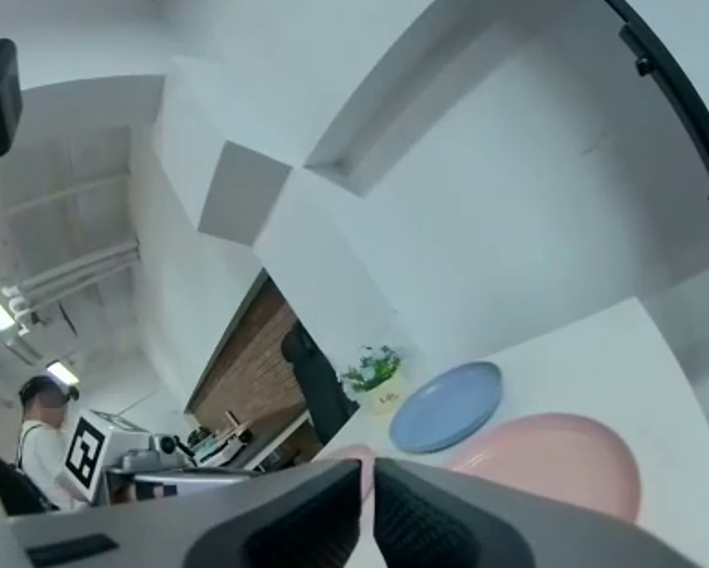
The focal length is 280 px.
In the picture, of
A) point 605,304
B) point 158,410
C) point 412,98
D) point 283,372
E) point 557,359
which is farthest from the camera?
point 158,410

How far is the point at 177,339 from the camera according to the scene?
2.48m

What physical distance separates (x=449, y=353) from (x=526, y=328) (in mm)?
240

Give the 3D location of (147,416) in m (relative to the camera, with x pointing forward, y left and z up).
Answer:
(3.730, 3.504, -2.079)

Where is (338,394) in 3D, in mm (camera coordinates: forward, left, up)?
(1003, 63, -419)

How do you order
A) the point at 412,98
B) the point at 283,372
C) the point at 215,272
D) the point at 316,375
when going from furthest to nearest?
the point at 283,372, the point at 215,272, the point at 316,375, the point at 412,98

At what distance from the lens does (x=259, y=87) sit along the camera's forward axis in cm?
81.5

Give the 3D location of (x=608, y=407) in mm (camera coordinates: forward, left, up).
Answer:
(241, -312, -140)

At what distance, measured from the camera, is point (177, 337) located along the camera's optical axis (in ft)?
8.05

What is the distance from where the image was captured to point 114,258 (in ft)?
7.23

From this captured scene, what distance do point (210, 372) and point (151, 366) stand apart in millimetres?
2546

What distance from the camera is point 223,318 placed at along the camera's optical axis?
1620 mm

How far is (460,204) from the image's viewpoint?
28.44 inches

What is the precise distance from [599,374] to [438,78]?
2.505 feet

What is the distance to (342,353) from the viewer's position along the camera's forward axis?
95.2 cm

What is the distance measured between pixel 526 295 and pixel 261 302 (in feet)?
4.27

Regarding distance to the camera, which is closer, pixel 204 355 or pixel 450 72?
pixel 450 72

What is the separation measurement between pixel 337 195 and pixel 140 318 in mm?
4031

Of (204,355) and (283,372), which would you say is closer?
(283,372)

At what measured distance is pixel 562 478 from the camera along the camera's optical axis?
0.20 m

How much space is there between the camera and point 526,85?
0.53 m

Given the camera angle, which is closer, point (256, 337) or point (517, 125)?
point (517, 125)

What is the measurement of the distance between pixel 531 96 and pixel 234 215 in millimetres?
931
